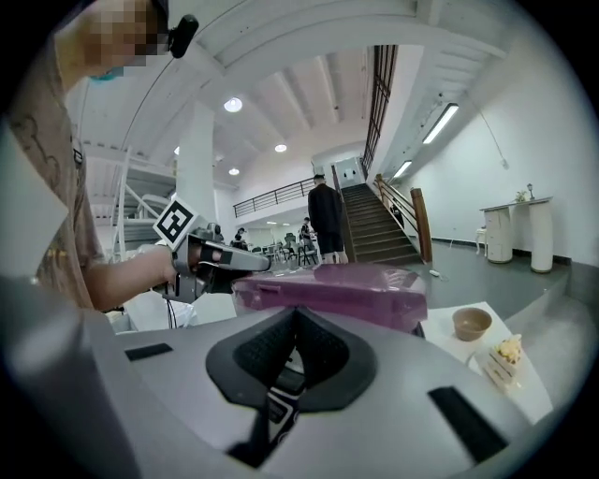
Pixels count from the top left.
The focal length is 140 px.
Of the two, point x=357, y=132 and point x=186, y=197, which is closest to the camera?
[A] point x=357, y=132
[B] point x=186, y=197
-> [B]
Which is farther away in this picture, point x=416, y=259 or point x=369, y=134?
[A] point x=416, y=259
[B] point x=369, y=134
-> [B]
distance from point x=186, y=197 to point x=416, y=259?
[A] 336 cm
[B] 676 cm
-> [A]
Give the 3D distance separating point x=245, y=167 and point x=352, y=250.
[A] 802 cm
[B] 3124 cm
[C] 1583 cm
-> [A]
What's the range from the camera to point x=245, y=167?
[A] 768 cm
[B] 366 cm
[C] 1613 cm
-> [A]
Estimate the distance between the camera and point x=226, y=177.
[A] 2535 cm
[B] 1099 cm
[C] 1669 cm
[D] 723 cm
-> [D]
Camera-to-point x=352, y=250 range?
[A] 680 cm
[B] 406 cm
[C] 1140 cm
[D] 243 cm
-> [D]
